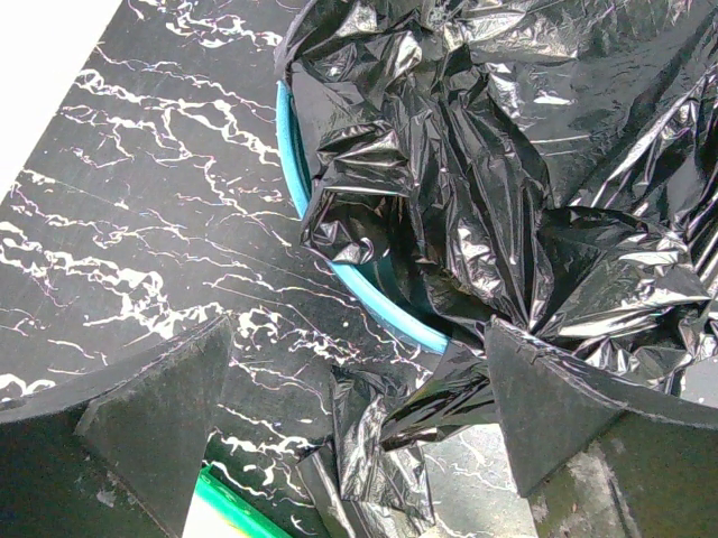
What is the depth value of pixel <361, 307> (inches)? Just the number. 17.9
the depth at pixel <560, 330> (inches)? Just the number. 6.1
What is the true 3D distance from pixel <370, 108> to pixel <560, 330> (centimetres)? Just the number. 11.2
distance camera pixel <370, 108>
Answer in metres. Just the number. 0.177
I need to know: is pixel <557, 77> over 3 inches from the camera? yes
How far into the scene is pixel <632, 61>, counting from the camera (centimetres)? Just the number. 19.6
